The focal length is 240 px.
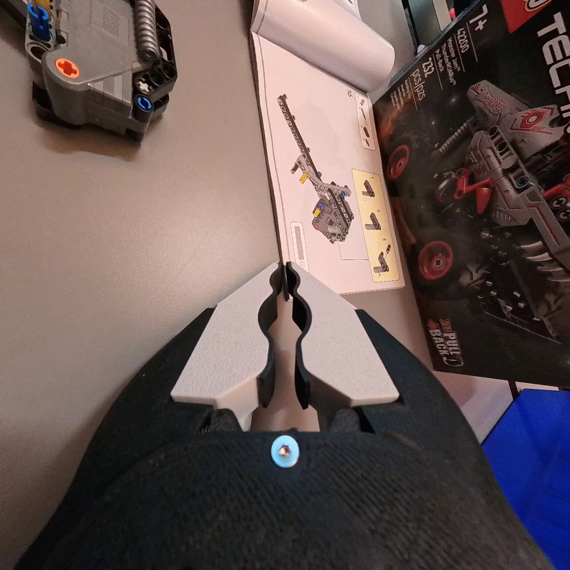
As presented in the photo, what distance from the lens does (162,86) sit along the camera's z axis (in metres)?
0.11

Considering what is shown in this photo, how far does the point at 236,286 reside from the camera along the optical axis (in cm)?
13.9

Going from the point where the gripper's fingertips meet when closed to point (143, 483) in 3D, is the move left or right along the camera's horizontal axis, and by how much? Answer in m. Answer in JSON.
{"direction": "left", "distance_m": 0.027}

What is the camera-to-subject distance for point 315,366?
0.237 ft

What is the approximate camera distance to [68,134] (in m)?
0.11

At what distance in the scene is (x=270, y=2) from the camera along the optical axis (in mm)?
163

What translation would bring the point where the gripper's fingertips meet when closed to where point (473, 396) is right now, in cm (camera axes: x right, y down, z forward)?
(19.7, 13.1, 9.8)

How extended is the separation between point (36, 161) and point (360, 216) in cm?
20.0

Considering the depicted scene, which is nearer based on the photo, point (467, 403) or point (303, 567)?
point (303, 567)

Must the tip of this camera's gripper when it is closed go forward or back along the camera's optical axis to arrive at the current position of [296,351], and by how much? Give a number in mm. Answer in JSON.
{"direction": "back", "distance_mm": 76}

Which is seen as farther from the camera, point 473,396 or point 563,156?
point 473,396

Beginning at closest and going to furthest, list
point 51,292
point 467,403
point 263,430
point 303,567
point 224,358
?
point 303,567 < point 224,358 < point 51,292 < point 263,430 < point 467,403

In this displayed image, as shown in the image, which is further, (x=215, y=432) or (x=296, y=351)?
(x=296, y=351)

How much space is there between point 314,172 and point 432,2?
0.48 metres

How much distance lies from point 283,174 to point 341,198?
2.16 inches

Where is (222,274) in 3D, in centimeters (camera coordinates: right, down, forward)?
(-3.5, -0.6, 13.5)

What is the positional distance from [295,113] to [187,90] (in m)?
0.08

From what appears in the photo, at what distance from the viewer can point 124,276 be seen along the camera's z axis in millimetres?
111

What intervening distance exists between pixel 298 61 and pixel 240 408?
250mm

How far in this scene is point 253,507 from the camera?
4.2 cm

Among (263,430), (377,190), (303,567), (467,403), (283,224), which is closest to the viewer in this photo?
(303,567)

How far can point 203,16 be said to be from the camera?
15.7 cm

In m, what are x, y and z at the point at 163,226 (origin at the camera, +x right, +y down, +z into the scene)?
(-0.063, -0.030, 0.123)

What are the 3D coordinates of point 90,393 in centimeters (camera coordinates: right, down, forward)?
(-8.0, 4.5, 9.8)

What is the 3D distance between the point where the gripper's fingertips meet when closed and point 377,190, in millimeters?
133

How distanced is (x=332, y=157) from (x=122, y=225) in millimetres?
163

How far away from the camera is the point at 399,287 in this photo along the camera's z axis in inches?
8.53
